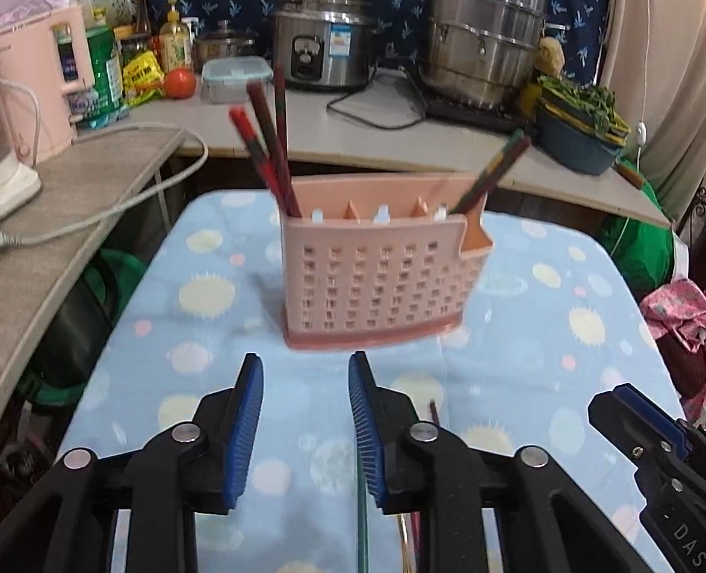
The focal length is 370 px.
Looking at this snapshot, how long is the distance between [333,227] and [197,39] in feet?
2.963

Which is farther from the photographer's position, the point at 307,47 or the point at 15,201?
the point at 307,47

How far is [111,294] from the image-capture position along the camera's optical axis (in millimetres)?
567

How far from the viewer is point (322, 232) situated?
251mm

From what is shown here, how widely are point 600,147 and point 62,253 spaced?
92.6 centimetres

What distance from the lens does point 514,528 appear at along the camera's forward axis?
0.058 metres

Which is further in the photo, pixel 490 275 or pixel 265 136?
pixel 490 275

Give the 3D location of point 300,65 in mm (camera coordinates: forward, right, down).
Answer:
(701, -102, -484)

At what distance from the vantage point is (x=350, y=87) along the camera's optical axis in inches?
30.67

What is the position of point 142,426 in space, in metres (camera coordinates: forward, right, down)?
(0.261, -0.174, 0.123)

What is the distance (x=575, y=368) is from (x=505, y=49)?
2.025 ft

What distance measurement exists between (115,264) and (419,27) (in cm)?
103.8

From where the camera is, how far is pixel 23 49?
286 mm

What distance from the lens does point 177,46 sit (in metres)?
0.717

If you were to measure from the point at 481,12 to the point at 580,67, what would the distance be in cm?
51.5

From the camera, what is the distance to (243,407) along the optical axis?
0.089 meters

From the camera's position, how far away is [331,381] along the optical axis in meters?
0.323

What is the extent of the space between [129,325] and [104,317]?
0.298 metres

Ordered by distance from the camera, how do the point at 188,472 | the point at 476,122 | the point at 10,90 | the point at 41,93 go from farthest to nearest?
the point at 476,122, the point at 41,93, the point at 10,90, the point at 188,472

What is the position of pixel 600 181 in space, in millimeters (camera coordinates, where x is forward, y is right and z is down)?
(691, 583, -227)

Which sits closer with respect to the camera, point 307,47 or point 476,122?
point 307,47

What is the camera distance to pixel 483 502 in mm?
68

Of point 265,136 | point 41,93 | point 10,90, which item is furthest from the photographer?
point 41,93
